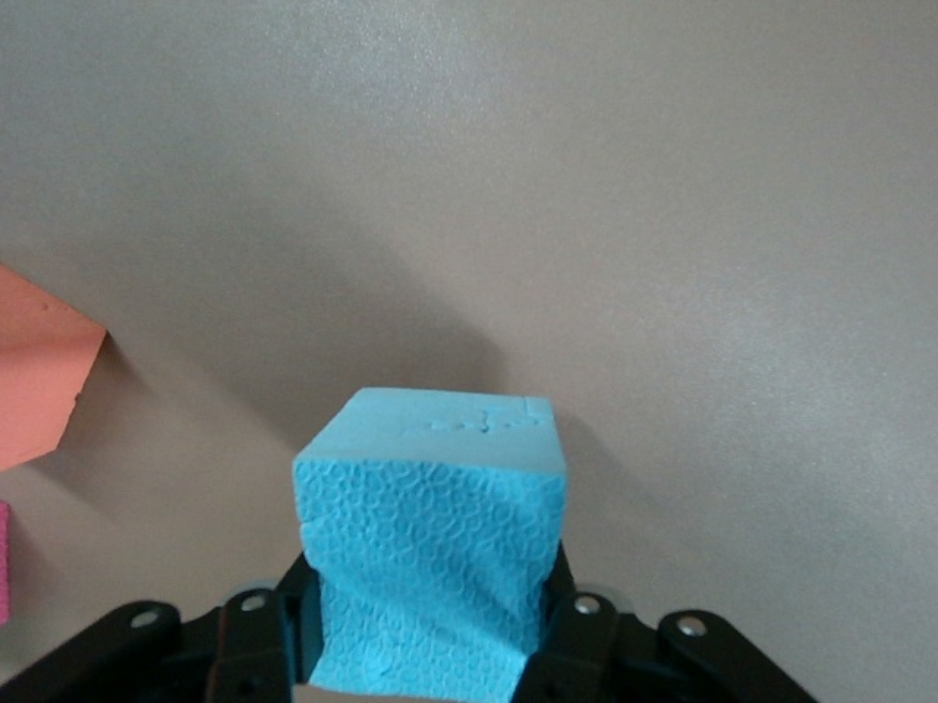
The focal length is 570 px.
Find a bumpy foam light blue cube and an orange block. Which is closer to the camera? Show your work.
Bumpy foam light blue cube: pixel (431, 491), depth ≈ 11.9 cm
Orange block: pixel (50, 344), depth ≈ 19.3 cm
Compare the depths: 11.9 < 19.3
Closer: bumpy foam light blue cube
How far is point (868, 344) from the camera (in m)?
0.194
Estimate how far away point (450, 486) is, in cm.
11.8
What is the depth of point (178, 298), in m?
0.213
